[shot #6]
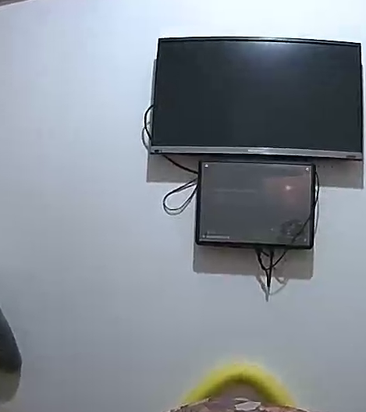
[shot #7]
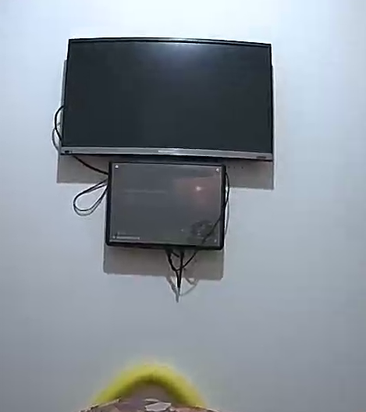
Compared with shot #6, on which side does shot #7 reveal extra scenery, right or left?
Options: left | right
right

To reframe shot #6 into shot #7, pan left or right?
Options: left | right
right

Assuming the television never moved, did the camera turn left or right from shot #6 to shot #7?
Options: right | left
right

